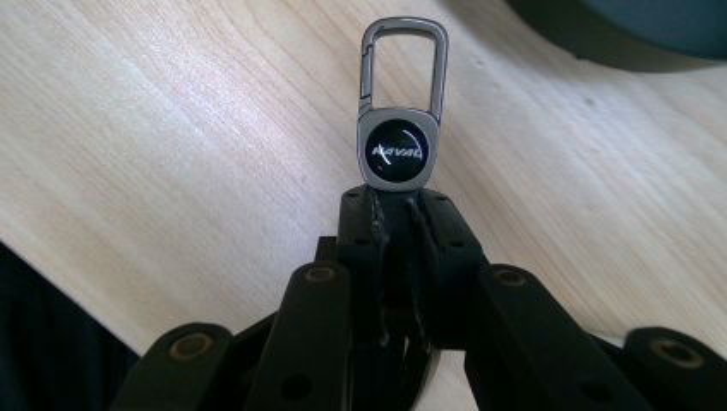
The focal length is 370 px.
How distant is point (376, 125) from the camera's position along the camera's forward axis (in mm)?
80

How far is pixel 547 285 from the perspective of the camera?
143 mm

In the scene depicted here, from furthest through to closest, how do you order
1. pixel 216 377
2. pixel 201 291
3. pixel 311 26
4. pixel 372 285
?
pixel 201 291 > pixel 311 26 > pixel 372 285 > pixel 216 377

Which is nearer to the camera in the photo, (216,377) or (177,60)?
(216,377)

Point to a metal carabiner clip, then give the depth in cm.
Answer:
(403, 65), 12.7 cm

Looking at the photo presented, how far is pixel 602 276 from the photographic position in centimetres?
14.1

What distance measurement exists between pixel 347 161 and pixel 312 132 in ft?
0.05

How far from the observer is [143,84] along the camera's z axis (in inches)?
5.19

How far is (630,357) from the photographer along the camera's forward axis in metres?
0.06

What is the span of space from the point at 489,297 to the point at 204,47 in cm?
12.2

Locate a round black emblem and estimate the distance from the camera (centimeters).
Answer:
(396, 151), 8.2 centimeters

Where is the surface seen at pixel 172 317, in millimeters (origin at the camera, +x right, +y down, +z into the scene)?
(-78, 46, 152)

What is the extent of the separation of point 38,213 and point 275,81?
107 millimetres

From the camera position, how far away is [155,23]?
0.417 ft

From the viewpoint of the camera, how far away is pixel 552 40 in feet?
0.40

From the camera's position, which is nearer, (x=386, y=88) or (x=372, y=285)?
(x=372, y=285)

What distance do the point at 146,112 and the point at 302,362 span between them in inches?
4.76

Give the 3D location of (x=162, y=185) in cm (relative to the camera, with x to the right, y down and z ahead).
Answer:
(-7.6, -0.7, 14.0)

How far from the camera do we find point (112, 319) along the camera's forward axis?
0.15m
